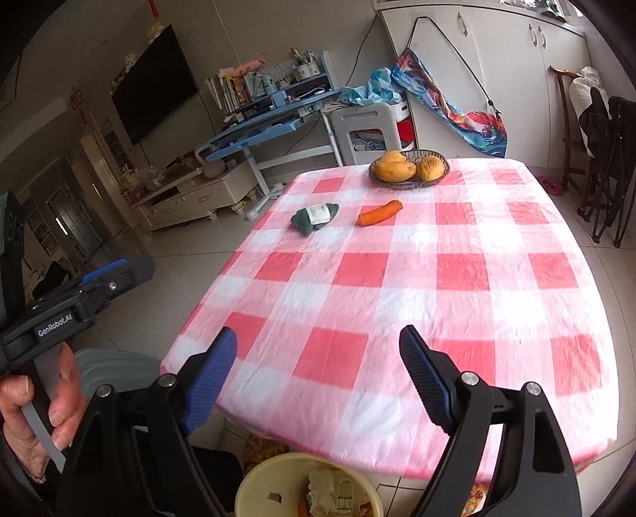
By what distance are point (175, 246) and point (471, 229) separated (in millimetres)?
1975

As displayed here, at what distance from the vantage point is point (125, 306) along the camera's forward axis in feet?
4.603

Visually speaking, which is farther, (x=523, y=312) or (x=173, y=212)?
(x=173, y=212)

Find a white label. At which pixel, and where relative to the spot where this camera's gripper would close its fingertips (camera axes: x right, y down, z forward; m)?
[314, 217], offset (-0.006, -0.108, 0.217)

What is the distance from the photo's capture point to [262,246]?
0.373m

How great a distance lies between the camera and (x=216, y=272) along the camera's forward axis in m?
1.214

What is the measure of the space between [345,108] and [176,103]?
1.443m

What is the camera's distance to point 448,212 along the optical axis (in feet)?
0.958

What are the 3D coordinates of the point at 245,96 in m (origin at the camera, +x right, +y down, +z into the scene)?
(-0.453, -1.077, 1.220)

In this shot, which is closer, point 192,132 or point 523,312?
point 523,312

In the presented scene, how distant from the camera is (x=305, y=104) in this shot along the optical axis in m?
0.919

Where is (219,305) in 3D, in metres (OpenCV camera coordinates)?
(-0.129, 0.050, 0.301)

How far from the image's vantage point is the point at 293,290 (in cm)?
28.1

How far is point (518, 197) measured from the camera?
0.262 m

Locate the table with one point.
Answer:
(497,278)

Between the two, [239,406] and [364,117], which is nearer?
[239,406]

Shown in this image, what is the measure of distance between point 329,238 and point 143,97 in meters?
2.431

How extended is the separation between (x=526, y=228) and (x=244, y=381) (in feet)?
1.197

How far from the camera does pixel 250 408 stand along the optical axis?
0.184 meters
